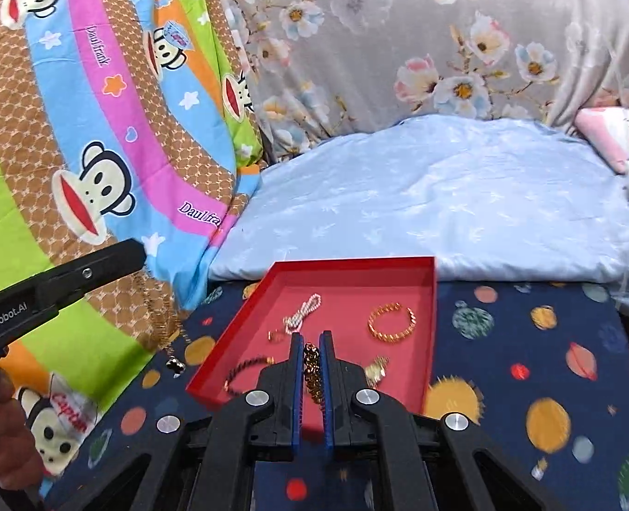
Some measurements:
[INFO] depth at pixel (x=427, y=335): 11.9in.
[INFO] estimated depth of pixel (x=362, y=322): 13.9in.
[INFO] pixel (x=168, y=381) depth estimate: 13.6in.
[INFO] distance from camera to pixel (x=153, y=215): 22.5in.
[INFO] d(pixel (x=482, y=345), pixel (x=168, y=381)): 16.3in.
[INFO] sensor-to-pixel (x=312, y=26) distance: 31.5in.
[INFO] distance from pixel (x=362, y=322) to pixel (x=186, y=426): 12.1in.
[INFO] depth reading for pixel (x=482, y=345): 10.5in.
